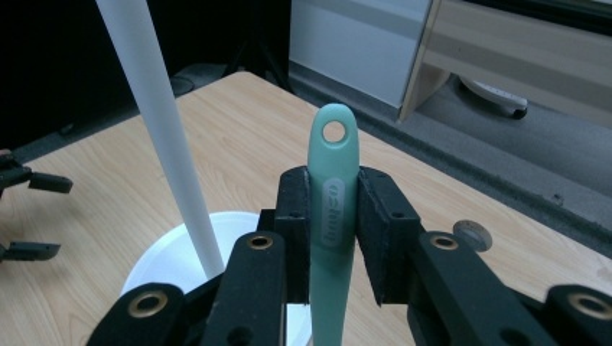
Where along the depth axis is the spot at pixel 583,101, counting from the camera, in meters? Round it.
It's about 1.06m away.
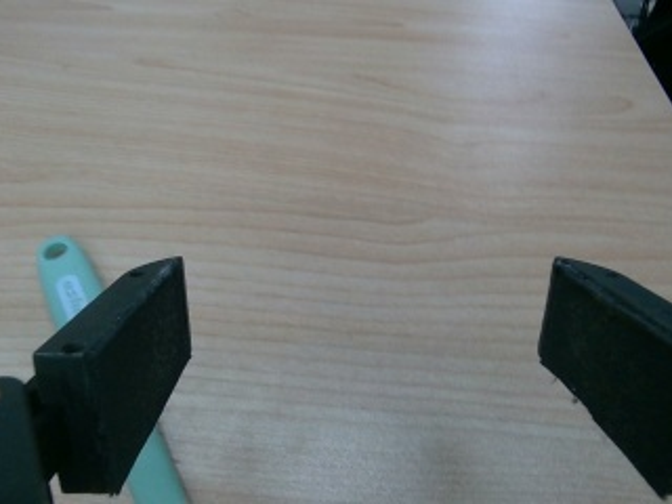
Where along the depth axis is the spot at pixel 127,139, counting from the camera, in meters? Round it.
It's about 0.20m away.
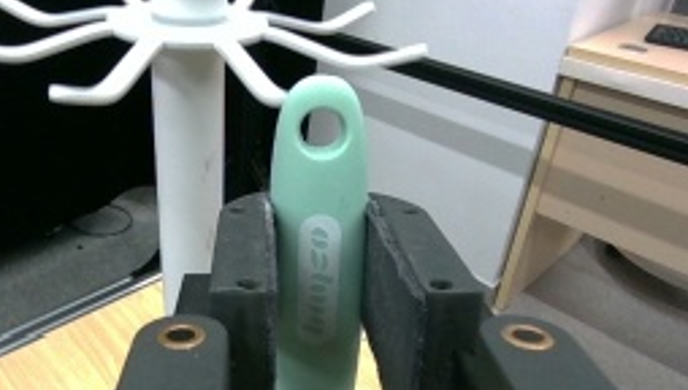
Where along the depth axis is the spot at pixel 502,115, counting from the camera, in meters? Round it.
It's about 1.45m away.
